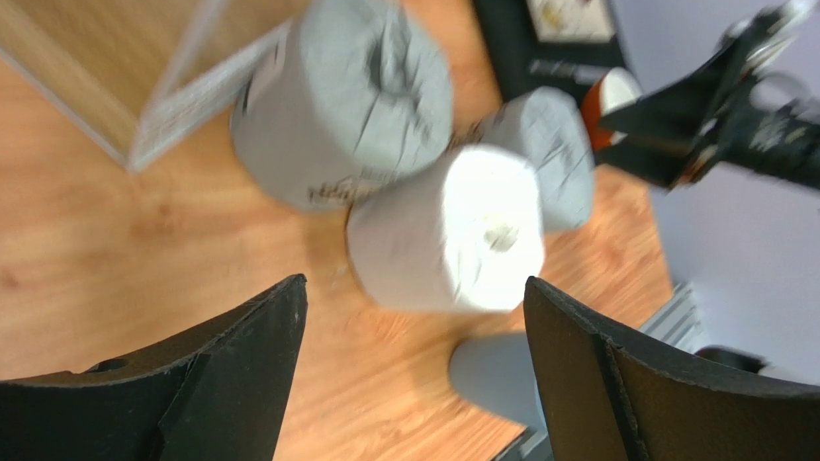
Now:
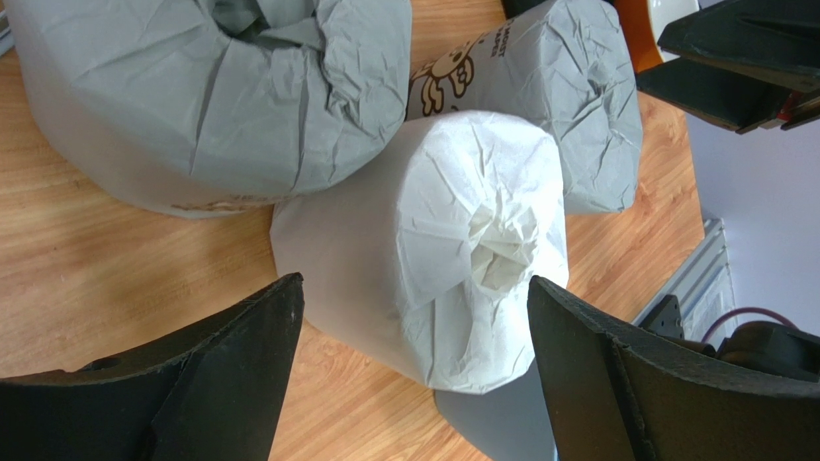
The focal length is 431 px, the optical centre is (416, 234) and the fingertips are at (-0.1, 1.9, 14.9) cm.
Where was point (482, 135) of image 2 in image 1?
[489, 157]
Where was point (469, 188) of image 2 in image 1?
[481, 187]
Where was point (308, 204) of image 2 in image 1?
[381, 201]
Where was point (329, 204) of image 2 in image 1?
[396, 199]
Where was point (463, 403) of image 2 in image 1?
[471, 369]
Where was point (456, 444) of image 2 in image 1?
[467, 416]
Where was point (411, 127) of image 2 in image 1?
[449, 153]
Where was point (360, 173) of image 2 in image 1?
[418, 176]
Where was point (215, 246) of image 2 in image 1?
[310, 231]
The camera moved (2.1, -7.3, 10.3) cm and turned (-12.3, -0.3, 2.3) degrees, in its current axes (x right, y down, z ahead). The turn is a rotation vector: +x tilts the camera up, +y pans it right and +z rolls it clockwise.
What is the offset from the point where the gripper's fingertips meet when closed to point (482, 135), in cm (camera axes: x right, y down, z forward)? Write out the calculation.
Match in image 1: (489, 157)
Lens distortion: small
Corrected for the turn = (489, 157) rotated by (12.3, 0.3, -2.3) degrees = (491, 53)
Parallax in y = 53 − 135 = -82 px
Pixels from centre = 53 − 234 = -181 px
Depth = (focal length × move down − pixels from centre × move ahead) / parallax = (431 × (-7.3) − (-181) × 10.3) / (-82) = (-3146.3 − (-1864.3)) / (-82) = -1282 / (-82) = 15.6 cm
Right of the camera = (x − centre x) × depth / focal length = (482 − 416) × 15.6 / 431 = 2.4 cm
Down from the camera = (y − centre y) × depth / focal length = (135 − 234) × 15.6 / 431 = -3.6 cm
From the fingertips = (right, down, depth) − fingertips = (2.4, -3.6, 15.6) − (-0.1, 1.9, 14.9) = (2.5, -5.5, 0.7) cm
Between the fingers? no
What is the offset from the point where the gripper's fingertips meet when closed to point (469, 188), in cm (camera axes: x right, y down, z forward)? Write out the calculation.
Match in image 1: (481, 187)
Lens distortion: small
Corrected for the turn = (481, 187) rotated by (12.3, 0.3, -2.3) degrees = (483, 87)
Parallax in y = 87 − 188 = -101 px
Pixels from centre = 87 − 234 = -147 px
Depth = (focal length × move down − pixels from centre × move ahead) / parallax = (431 × (-7.3) − (-147) × 10.3) / (-101) = (-3146.3 − (-1514.1)) / (-101) = -1632.2 / (-101) = 16.2 cm
Right of the camera = (x − centre x) × depth / focal length = (469 − 416) × 16.2 / 431 = 2.0 cm
Down from the camera = (y − centre y) × depth / focal length = (188 − 234) × 16.2 / 431 = -1.7 cm
From the fingertips = (right, down, depth) − fingertips = (2.0, -1.7, 16.2) − (-0.1, 1.9, 14.9) = (2.1, -3.6, 1.3) cm
Between the fingers? no
